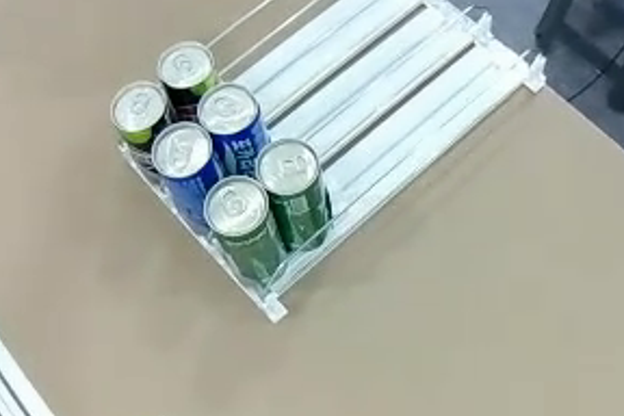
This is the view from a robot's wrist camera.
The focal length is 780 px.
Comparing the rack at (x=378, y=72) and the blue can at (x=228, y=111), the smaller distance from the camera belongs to the blue can.
